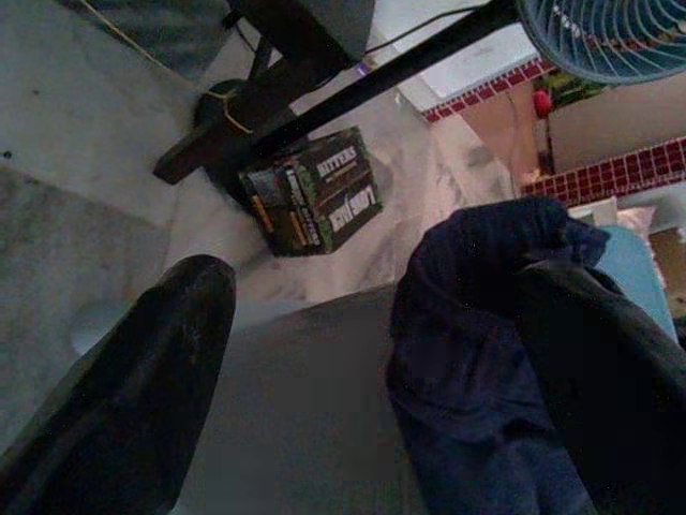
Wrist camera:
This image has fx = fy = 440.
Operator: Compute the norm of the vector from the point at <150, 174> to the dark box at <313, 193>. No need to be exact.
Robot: 29 cm
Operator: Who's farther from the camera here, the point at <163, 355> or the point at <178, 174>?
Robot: the point at <178, 174>
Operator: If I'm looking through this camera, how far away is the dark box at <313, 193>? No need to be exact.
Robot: 82 cm
